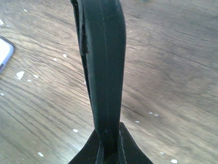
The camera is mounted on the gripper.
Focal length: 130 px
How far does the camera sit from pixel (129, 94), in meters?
Pixel (129, 94) sits about 0.217 m away.
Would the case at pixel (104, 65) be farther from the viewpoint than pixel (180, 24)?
No.
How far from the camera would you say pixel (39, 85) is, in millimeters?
265 mm.
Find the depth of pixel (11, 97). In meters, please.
It's 0.278 m away.
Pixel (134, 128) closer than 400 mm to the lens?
Yes.
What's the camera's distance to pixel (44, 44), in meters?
About 0.287 m from the camera.
